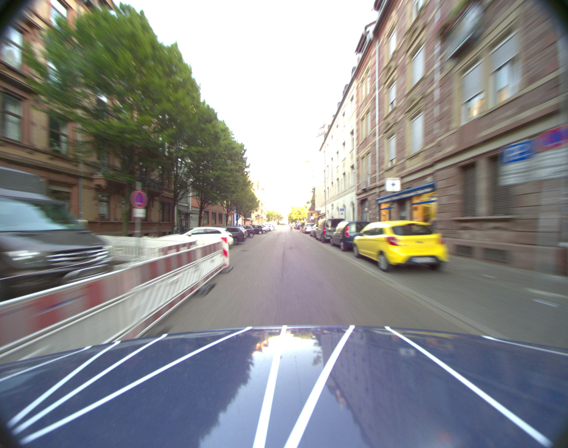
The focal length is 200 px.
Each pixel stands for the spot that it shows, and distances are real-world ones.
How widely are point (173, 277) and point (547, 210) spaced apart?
29.2 feet

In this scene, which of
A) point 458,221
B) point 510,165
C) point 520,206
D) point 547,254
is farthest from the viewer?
point 458,221

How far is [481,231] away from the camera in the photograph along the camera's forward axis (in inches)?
267

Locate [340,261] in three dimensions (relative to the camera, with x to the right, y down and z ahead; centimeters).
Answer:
(238, 151, 850)

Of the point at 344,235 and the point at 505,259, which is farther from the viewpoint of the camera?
the point at 344,235

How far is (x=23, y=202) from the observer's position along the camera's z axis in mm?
4545

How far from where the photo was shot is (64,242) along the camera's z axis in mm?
4506

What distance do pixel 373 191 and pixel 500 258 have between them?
979 cm

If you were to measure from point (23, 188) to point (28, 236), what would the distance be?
1658mm

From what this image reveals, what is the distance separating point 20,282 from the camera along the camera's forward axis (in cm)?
361

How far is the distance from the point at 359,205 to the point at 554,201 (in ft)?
44.4

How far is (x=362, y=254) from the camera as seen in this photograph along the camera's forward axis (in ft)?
24.8

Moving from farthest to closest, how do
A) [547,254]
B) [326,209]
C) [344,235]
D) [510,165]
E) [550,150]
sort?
[326,209] → [344,235] → [547,254] → [510,165] → [550,150]

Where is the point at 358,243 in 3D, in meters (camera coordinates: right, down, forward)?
(2.95, 0.70, 7.99)

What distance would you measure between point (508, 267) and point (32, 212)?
1254cm

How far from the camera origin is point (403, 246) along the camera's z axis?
217 inches

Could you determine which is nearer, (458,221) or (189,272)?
(189,272)

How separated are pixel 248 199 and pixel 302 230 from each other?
10884 millimetres

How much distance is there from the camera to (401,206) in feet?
39.9

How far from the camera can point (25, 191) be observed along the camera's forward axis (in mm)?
4852

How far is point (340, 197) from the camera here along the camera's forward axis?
980 inches

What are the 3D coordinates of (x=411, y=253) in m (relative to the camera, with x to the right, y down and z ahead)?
(3.47, 0.74, 5.46)

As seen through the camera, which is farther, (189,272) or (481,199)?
(481,199)
